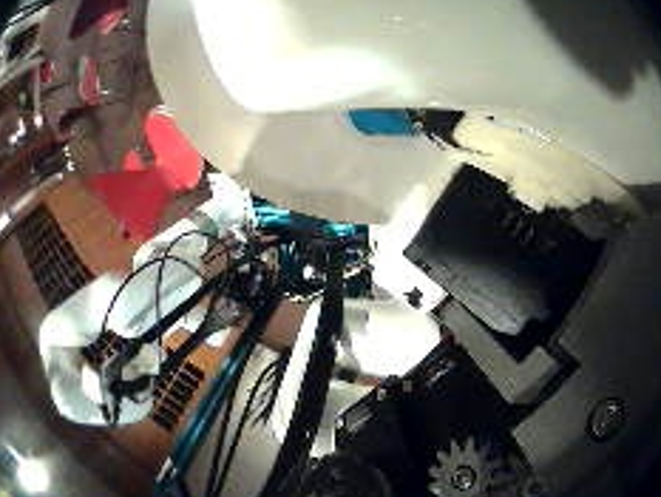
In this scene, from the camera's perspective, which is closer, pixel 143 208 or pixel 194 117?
pixel 194 117

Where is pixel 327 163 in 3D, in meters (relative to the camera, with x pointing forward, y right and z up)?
(0.366, -0.005, 0.151)

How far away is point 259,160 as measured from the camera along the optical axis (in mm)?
401

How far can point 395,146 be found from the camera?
1.035ft

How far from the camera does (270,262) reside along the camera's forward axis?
704 millimetres

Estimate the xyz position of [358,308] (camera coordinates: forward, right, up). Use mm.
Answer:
(268, 36, -76)

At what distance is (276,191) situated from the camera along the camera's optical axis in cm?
43.7

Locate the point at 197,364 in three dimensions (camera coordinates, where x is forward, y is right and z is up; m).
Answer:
(2.227, -1.648, -1.464)

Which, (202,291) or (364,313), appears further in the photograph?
(202,291)

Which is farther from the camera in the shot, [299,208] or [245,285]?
[245,285]

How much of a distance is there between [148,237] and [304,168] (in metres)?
0.869

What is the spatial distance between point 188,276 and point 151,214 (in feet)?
2.678

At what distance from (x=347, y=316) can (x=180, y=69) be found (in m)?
0.587

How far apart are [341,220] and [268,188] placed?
171 mm

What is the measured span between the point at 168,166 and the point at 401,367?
1.284 metres

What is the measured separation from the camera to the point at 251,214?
0.596 meters

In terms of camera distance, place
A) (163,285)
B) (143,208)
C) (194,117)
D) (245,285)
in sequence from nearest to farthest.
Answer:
1. (163,285)
2. (194,117)
3. (245,285)
4. (143,208)

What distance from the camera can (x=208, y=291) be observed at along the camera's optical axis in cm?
33.3

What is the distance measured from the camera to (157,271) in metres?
0.280

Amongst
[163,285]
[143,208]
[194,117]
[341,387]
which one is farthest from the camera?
[143,208]

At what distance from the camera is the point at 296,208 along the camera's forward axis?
449 mm

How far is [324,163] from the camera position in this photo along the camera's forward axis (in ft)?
1.208

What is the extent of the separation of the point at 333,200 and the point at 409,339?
0.280m
